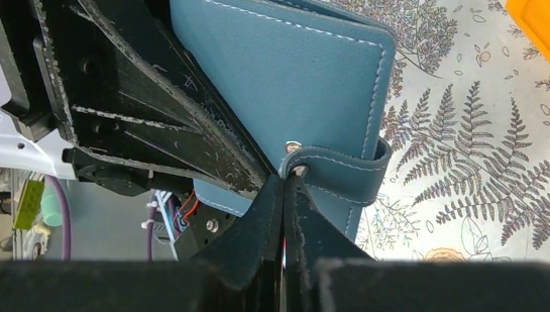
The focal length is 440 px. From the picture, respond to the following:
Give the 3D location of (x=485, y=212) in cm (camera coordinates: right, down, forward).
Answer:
(14.0, 3.7, 28.6)

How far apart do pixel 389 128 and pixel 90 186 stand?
1.781ft

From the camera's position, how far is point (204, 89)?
149 millimetres

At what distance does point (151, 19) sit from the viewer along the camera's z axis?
0.139 metres

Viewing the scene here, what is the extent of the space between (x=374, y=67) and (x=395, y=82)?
0.250 metres

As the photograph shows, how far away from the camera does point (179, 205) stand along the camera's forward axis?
20.96 inches

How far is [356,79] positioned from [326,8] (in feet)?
0.076

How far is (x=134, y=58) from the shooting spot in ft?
0.450

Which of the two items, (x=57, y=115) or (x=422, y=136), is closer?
(x=57, y=115)

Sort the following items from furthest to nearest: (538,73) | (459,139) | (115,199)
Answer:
1. (115,199)
2. (459,139)
3. (538,73)

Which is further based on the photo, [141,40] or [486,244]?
[486,244]

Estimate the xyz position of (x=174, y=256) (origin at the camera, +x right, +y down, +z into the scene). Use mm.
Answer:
(-116, 116, 515)

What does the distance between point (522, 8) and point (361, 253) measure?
0.808ft

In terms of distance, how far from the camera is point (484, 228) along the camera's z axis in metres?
0.285

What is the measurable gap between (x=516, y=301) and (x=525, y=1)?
279 mm

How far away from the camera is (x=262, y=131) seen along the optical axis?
153 millimetres

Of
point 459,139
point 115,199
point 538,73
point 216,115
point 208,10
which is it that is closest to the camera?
point 208,10

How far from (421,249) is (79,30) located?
0.263m

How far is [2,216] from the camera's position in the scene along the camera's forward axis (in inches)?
103.44

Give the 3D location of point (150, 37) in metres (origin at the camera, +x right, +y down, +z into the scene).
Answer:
(-0.040, -0.038, 0.139)

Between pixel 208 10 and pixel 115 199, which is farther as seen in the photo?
pixel 115 199

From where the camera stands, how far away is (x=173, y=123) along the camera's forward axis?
16.2 centimetres

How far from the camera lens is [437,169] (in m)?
0.316
